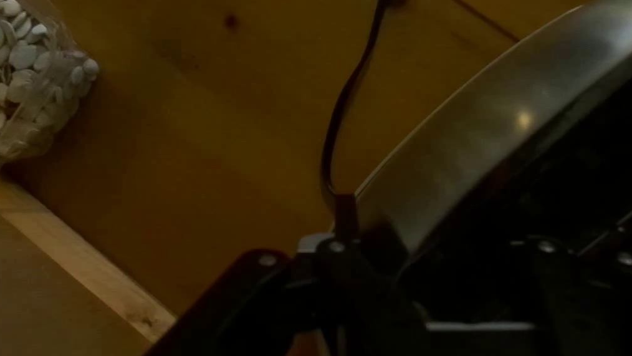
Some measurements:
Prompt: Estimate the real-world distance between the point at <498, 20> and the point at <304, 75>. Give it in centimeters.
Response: Approximately 13.9 centimeters

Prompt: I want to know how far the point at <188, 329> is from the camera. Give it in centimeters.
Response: Approximately 9.5 centimeters

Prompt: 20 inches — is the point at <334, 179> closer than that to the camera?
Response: Yep

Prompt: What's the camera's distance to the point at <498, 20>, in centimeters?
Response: Approximately 30.5 centimeters

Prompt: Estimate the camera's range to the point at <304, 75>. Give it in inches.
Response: Approximately 13.1 inches

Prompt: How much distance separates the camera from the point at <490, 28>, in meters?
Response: Approximately 0.306 meters

